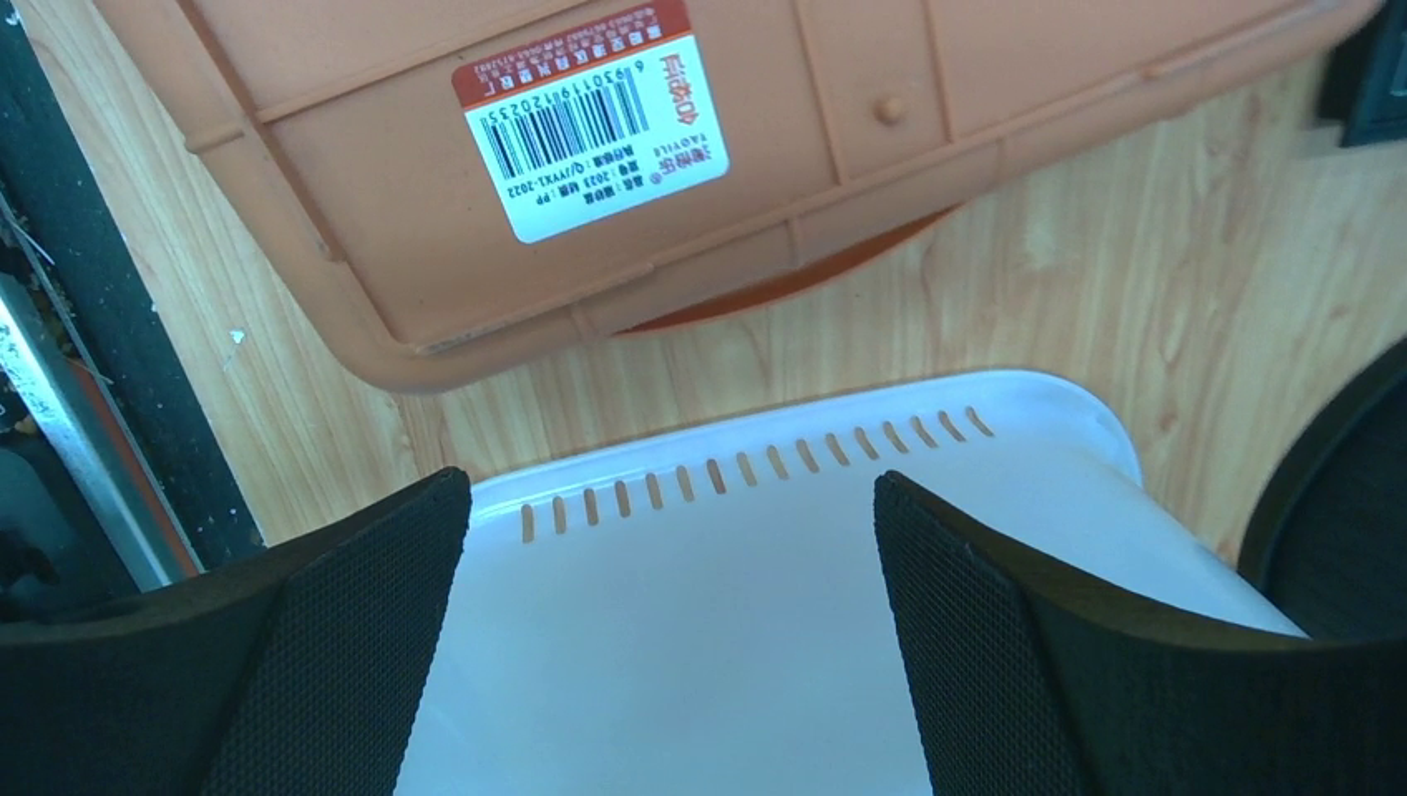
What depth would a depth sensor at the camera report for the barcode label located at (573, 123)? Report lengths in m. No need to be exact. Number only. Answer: 0.12
